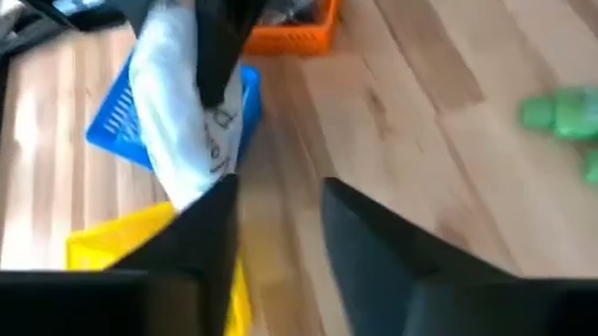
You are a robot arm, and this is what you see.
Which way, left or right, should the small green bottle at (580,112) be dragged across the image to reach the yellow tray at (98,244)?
Left.
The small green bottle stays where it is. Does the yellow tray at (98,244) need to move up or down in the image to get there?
Up.
